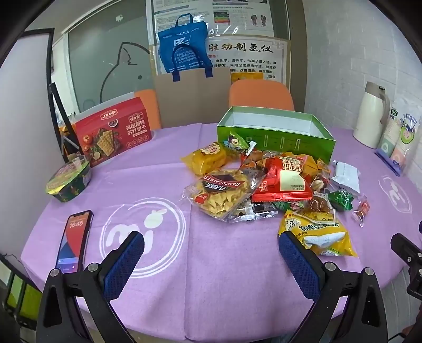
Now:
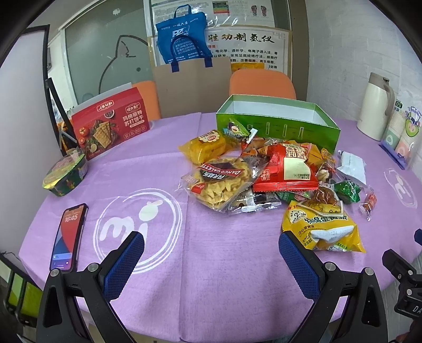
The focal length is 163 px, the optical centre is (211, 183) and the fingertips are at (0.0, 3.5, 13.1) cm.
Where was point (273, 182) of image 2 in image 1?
[271, 193]
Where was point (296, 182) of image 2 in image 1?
[291, 192]
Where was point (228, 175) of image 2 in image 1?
[229, 187]
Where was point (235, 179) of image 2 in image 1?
[235, 191]
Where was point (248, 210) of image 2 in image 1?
[247, 219]
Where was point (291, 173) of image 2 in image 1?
[287, 184]
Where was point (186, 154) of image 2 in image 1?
[188, 165]
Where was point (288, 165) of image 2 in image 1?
[284, 177]
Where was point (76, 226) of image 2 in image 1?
[82, 232]
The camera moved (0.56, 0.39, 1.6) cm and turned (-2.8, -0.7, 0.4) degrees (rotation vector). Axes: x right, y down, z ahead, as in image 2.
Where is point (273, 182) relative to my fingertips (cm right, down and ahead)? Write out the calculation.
In image 1: (271, 193)
Lens distortion: small
With the camera's turn undone = (271, 193) rotated by (2.8, 0.7, -0.4) degrees = (273, 185)
Shift in y = 185 - 182 = 3 px, too small to triangulate
Depth ~ 18.9 cm
Right of the camera ~ 7.6 cm
Down from the camera ~ -0.1 cm
From the fingertips = (right, down, depth) - fingertips = (7.6, -0.1, 18.9) - (0.0, 3.5, 13.1) = (7.6, -3.6, 5.8) cm
Between the fingers? no
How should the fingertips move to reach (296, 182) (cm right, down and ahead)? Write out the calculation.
In image 1: (291, 192)
Lens distortion: too large to triangulate
Depth ~ 17.7 cm
Right of the camera ~ 10.2 cm
Down from the camera ~ -0.2 cm
From the fingertips = (right, down, depth) - fingertips = (10.2, -0.2, 17.7) - (0.0, 3.5, 13.1) = (10.2, -3.7, 4.6) cm
Between the fingers? no
